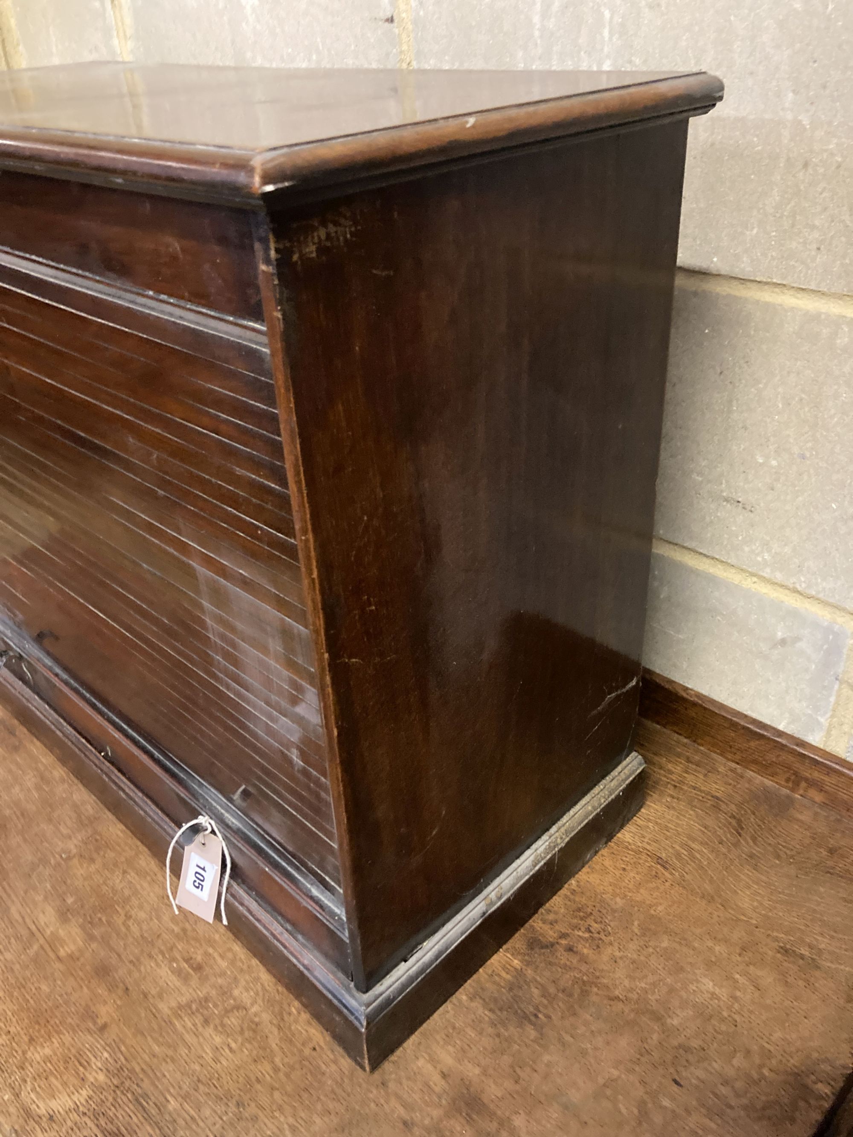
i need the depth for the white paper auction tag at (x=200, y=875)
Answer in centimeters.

69.0 centimetres

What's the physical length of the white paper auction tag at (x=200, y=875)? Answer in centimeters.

4.4 centimetres

